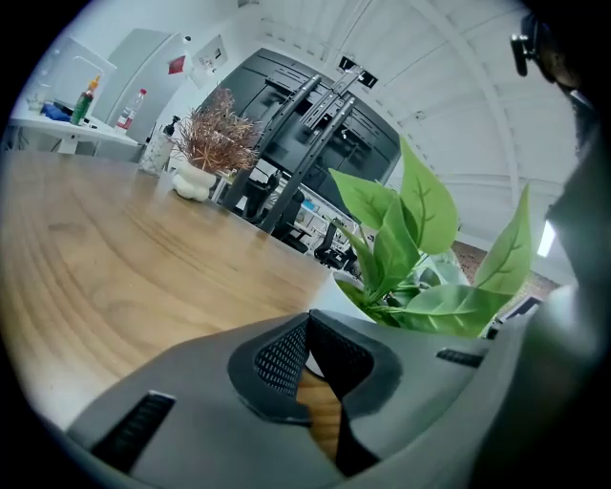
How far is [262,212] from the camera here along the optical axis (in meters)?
1.824

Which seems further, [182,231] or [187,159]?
[187,159]

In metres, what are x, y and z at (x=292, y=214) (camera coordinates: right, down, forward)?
(-0.221, -0.437, 2.134)

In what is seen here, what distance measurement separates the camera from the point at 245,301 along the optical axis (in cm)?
15.3

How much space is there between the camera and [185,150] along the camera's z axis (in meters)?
0.245

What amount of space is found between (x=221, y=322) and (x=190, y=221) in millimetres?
216

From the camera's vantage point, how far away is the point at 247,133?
27.7cm

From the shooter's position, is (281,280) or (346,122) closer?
(281,280)

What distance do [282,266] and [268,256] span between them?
40mm

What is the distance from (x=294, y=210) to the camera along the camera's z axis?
7.008 feet

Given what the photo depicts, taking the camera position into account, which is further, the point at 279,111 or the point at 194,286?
the point at 279,111

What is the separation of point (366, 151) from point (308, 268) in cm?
75.8

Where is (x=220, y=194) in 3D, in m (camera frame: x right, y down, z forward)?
(-1.347, -0.759, 1.969)

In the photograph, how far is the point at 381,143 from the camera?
716 millimetres

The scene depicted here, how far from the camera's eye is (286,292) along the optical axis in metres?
0.226

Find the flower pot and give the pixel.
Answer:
[328, 296]

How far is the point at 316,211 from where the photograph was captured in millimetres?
3577

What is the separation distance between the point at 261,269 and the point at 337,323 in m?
0.188
